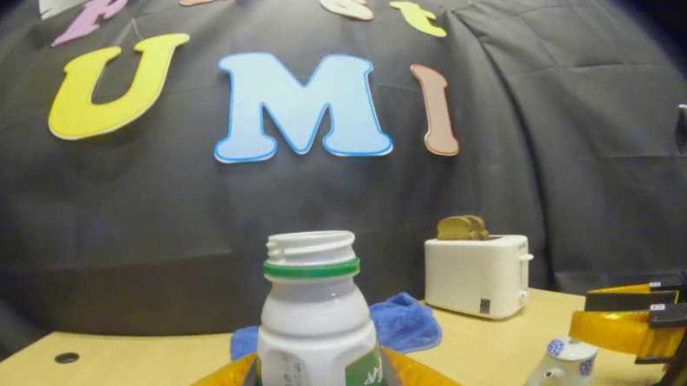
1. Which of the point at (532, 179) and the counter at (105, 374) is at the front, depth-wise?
The counter at (105, 374).
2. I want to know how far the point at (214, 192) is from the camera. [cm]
45.3 cm.
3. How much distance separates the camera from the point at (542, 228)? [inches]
28.0 in.
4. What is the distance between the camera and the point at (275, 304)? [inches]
3.9 in.
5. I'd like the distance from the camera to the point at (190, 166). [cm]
44.2 cm.
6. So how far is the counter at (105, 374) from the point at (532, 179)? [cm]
120.2 cm.
